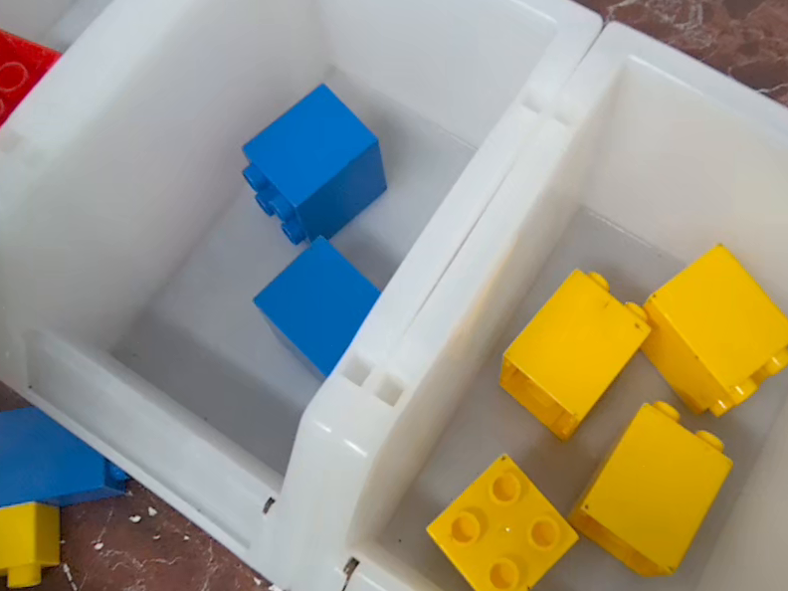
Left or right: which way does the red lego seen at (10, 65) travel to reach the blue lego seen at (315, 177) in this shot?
right
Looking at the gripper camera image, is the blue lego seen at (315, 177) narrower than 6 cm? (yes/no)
yes
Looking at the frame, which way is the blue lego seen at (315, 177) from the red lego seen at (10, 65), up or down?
down
